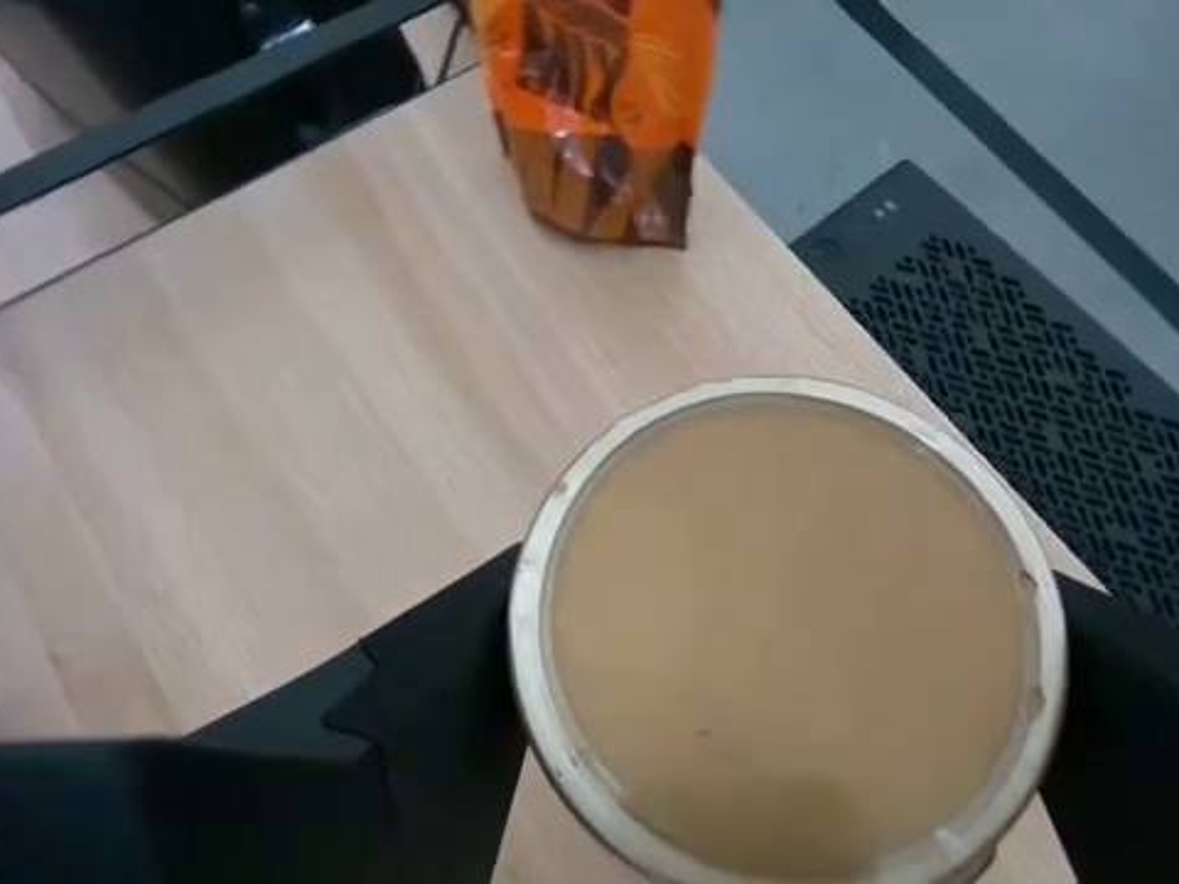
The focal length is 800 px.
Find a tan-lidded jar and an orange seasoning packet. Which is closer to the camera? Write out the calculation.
Tan-lidded jar: pixel (787, 617), depth ≈ 8.7 cm
Orange seasoning packet: pixel (598, 62), depth ≈ 18.3 cm
Compare the depths: 8.7 < 18.3
Answer: tan-lidded jar
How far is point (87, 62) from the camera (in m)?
0.27
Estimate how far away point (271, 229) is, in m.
0.23
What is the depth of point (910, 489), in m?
0.09
